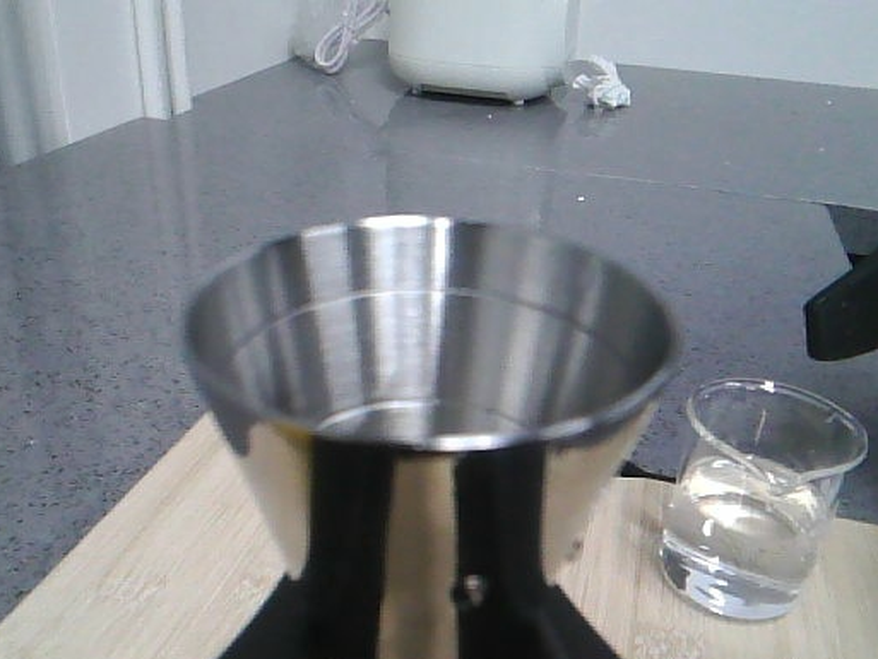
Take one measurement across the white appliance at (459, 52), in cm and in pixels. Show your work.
Actual size ≈ 21.5 cm
Edges: (387, 52), (572, 52)
Size in pixels = 572 − 387 = 185 px
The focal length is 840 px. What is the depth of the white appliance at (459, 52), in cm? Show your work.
Distance = focal length × actual size ÷ size in pixels = 840 × 21.5 ÷ 185 = 97.6 cm
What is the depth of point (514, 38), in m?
0.927
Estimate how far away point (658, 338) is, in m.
0.086
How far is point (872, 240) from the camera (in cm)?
71.3
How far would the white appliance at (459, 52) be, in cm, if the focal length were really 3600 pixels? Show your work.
Distance = focal length × actual size ÷ size in pixels = 3600 × 21.5 ÷ 185 = 418.4 cm
